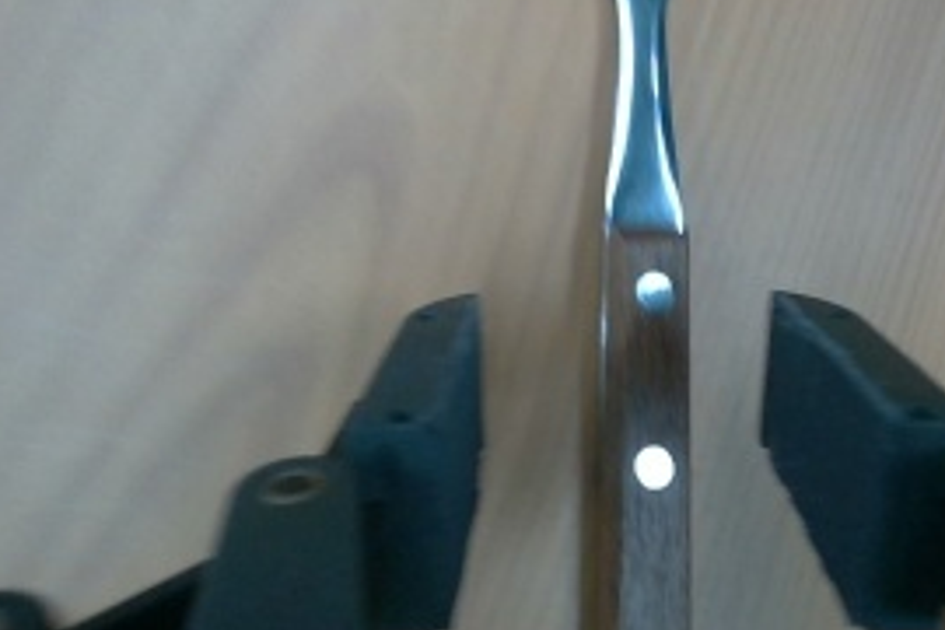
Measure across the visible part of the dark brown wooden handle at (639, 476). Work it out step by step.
Actual size ≈ 1.3 cm
Endpoints: (589, 476), (687, 476)
Size in the image = 687 - 589 = 98 px
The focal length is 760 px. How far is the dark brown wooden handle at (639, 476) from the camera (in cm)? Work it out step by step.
Depth = focal length * actual size / size in the image = 760 * 1.3 / 98 = 10.1 cm
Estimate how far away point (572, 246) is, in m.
0.126
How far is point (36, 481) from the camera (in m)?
0.112
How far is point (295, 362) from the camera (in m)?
0.118
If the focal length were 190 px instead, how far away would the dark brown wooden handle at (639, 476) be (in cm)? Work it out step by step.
Depth = focal length * actual size / size in the image = 190 * 1.3 / 98 = 2.5 cm
